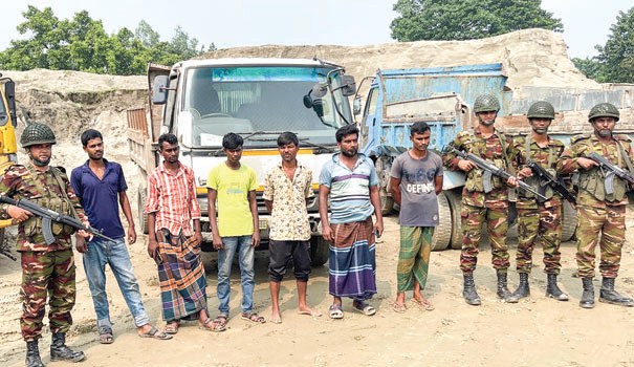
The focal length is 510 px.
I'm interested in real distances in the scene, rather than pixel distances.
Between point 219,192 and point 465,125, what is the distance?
3.49 meters

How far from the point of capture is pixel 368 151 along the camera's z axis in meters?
9.25

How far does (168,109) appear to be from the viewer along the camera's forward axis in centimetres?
579

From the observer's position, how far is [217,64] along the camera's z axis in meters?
5.45

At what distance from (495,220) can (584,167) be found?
0.90 meters

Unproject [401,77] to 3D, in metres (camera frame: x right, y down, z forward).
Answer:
(1.49, -1.87, 8.91)

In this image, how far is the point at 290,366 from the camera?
3592mm

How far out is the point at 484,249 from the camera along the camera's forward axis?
7.07 meters

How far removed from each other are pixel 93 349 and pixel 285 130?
8.97ft

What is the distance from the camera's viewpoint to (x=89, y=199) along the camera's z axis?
154 inches

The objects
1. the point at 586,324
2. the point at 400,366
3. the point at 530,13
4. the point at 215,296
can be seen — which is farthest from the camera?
the point at 530,13

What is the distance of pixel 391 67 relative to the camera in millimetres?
26594

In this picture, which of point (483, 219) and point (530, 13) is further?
point (530, 13)

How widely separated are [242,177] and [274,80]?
1.66 metres

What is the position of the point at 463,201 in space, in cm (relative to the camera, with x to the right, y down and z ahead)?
(139, 17, 482)

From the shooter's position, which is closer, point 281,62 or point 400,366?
point 400,366

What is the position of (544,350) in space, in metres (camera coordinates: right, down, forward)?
(1.68, 1.24, 3.75)

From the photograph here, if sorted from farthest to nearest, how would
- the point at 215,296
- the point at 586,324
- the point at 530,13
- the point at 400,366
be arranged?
1. the point at 530,13
2. the point at 215,296
3. the point at 586,324
4. the point at 400,366

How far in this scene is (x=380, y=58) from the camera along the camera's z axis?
27359 mm

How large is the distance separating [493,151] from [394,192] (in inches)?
38.8

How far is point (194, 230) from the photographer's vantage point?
428cm

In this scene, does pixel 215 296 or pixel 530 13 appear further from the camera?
pixel 530 13

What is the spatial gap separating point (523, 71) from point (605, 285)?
20.7 m
